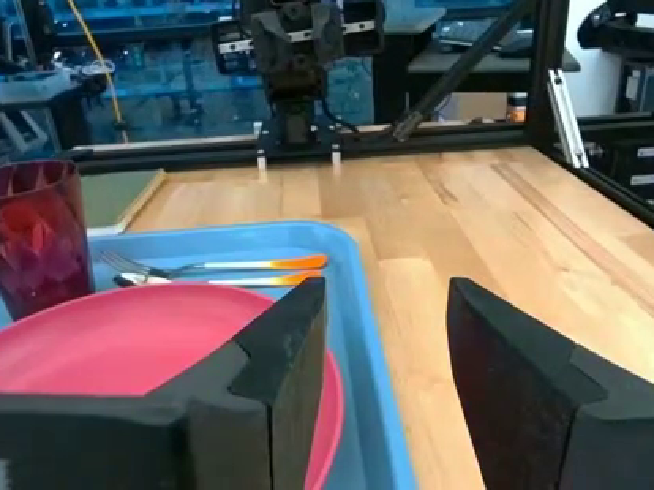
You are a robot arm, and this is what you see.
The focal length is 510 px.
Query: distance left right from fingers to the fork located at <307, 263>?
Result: left by 1.6 inches
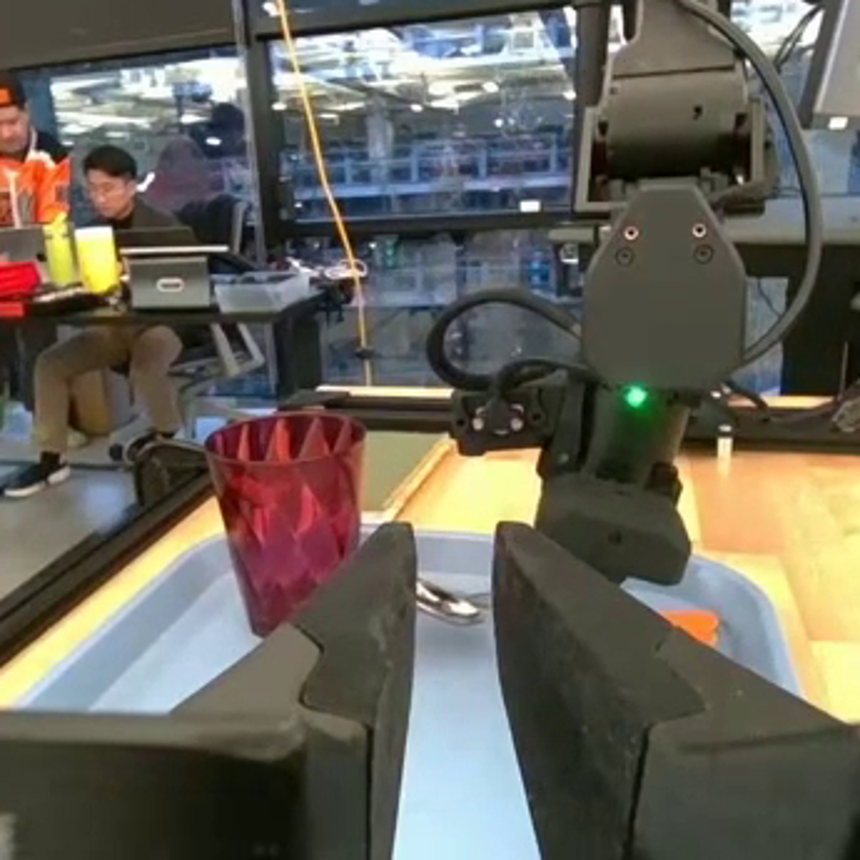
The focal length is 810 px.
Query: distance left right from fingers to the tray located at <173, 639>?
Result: left by 5.0 inches
